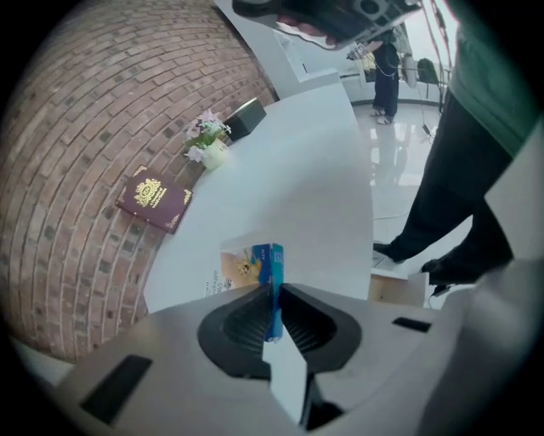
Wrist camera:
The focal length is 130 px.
Do you think the surface at <168, 235> or the surface at <253, 227> is closer to the camera? Answer: the surface at <253, 227>
Guess how far the surface at <246, 186> is from the lens. Give it in mm. Answer: around 287 millimeters
Distance of the surface at <287, 122> from the lens, in mm? Answer: around 382 millimeters
What's the camera's distance to the surface at <313, 110>, in mm? Answer: around 356 millimeters
